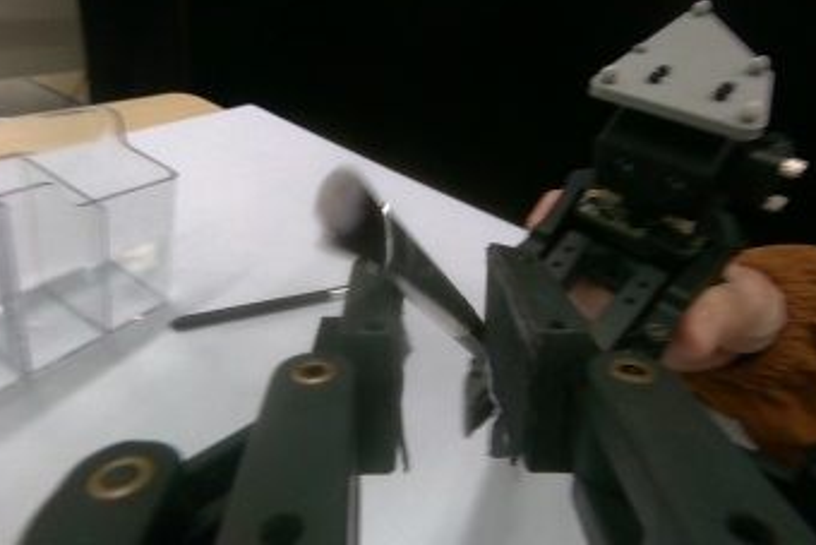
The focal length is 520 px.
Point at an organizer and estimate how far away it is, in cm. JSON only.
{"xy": [27, 234], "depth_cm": 20.7}
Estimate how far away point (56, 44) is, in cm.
140.0
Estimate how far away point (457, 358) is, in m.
0.34
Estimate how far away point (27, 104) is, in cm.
136.2
